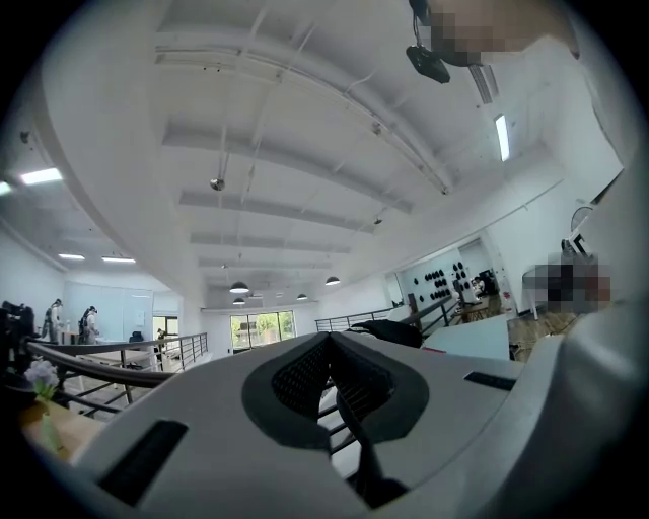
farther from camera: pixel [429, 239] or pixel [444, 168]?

pixel [429, 239]

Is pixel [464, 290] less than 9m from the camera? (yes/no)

yes

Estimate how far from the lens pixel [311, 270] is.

6.97m

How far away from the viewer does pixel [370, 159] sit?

2.48m

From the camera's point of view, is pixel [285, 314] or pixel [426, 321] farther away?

pixel [285, 314]

